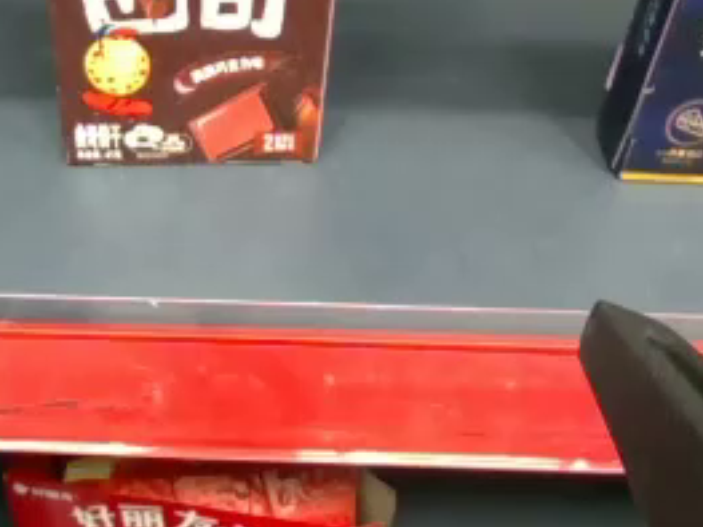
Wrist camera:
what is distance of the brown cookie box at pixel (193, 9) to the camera Approximately 29.6cm
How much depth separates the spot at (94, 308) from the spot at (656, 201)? Approximately 7.4cm
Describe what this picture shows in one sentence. A grey shelf with a red front edge holds a brown package on the left and a dark blue one on the right, with red packaging on the level below and a dark gripper finger at the right edge.
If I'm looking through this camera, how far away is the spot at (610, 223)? Approximately 31.9cm
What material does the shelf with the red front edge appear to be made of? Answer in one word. Metal
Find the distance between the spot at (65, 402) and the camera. Approximately 26.1cm
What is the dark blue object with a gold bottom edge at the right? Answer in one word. Box
